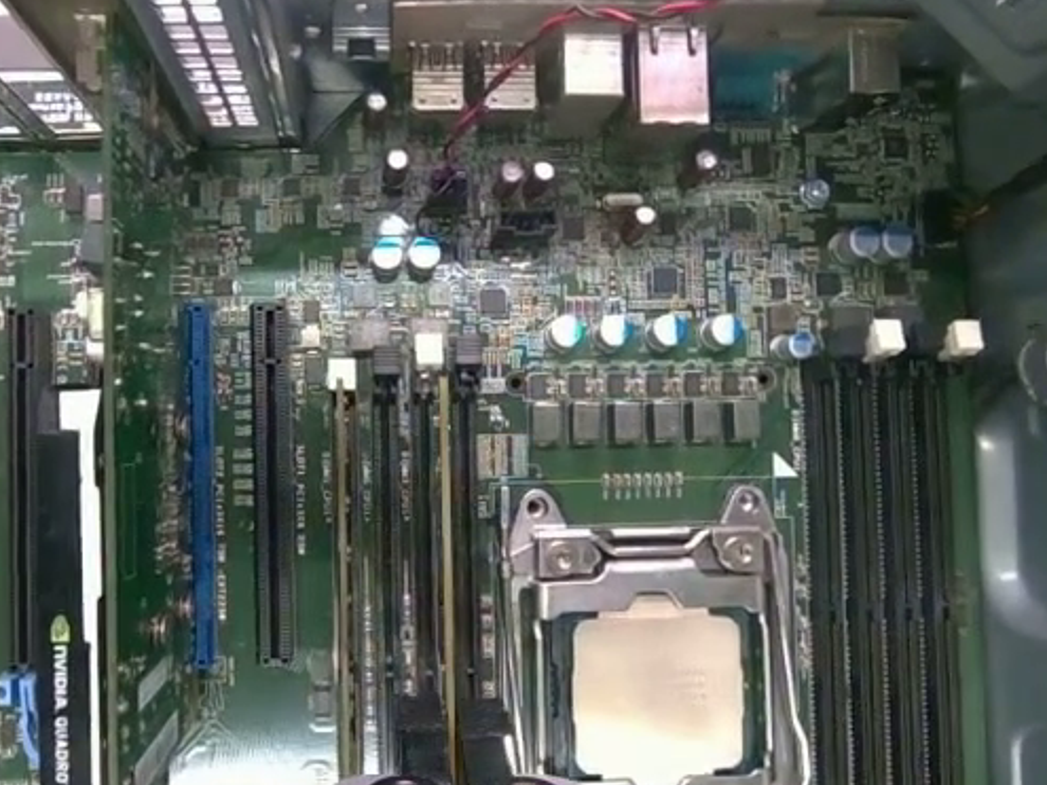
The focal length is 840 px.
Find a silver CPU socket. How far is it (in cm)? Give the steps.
Location: (654, 680)
Endpoints: (512, 659), (791, 654)
Size in pixels = sqrt((791 - 512)**2 + (659 - 654)**2) = 279 px
Physical size ~ 7.2 cm
Distance from the camera = focal length * physical size / size in pixels = 840 * 7.2 / 279 = 21.7 cm
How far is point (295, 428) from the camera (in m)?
0.215
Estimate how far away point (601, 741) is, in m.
0.209
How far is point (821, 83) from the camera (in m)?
0.216
